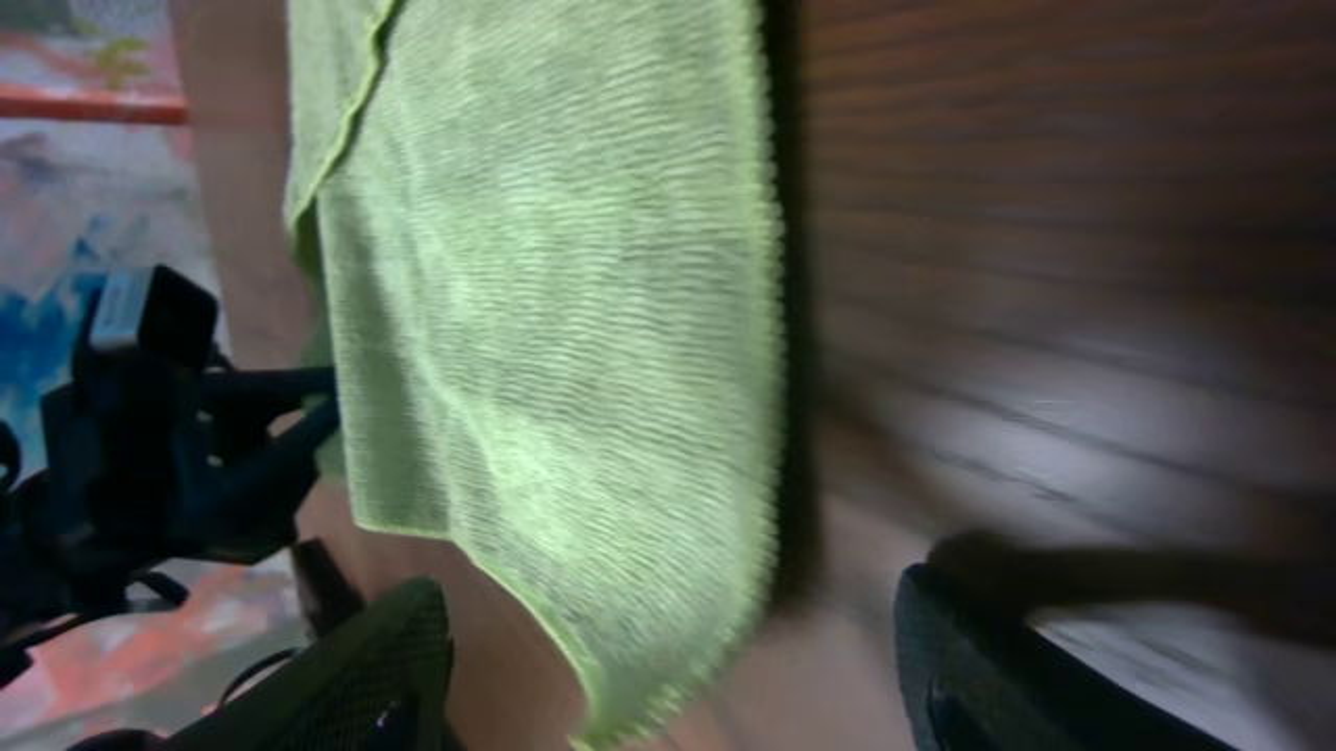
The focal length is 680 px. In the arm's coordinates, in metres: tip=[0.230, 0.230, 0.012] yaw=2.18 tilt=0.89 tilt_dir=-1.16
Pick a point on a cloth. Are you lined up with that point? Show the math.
Cloth: pixel (535, 211)
Going straight down, the gripper lands at: (796, 553)
Error right in the picture ≈ -0.076 m
Error up in the picture ≈ 0.052 m
Picture right, in the arm's axes = (cos(yaw), sin(yaw)) = (cos(2.18), sin(2.18)) = (-0.572, 0.820)
Picture up, in the arm's axes = (-sin(yaw), cos(yaw)) = (-0.820, -0.572)
Move = error right * picture right + error up * picture up = -0.076 * (-0.572, 0.820) + 0.052 * (-0.820, -0.572) = (0.001, -0.092) m
Goal = tip + move = (0.230, 0.230) + (0.001, -0.092) = (0.231, 0.138) m
Distance to move = sqrt(0.001^2 + (-0.092)^2) = 0.092 m
Lined up (within 0.02 m)? 0.092 >= 0.02, so no
